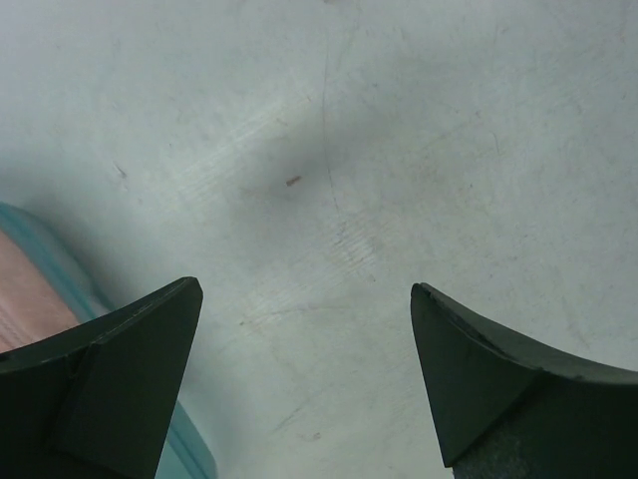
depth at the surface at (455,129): 0.294 m.
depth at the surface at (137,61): 0.265 m.
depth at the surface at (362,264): 0.317 m.
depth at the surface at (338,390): 0.346 m.
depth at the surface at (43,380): 0.065 m.
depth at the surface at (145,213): 0.293 m.
